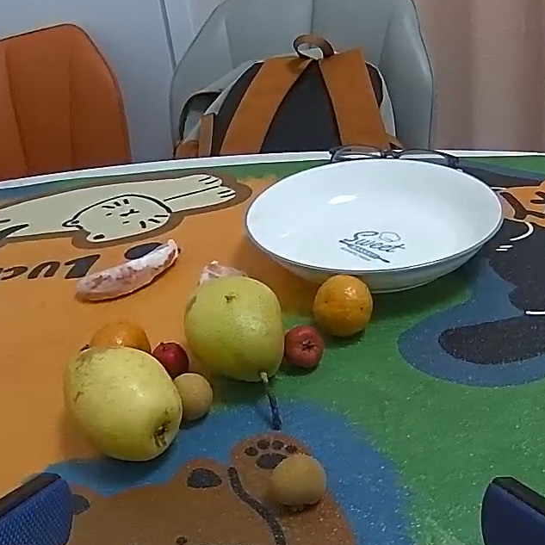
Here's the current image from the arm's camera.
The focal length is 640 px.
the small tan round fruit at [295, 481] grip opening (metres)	0.028
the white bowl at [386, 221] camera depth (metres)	0.548
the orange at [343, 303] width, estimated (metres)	0.039
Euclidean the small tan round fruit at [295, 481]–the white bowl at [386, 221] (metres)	0.303
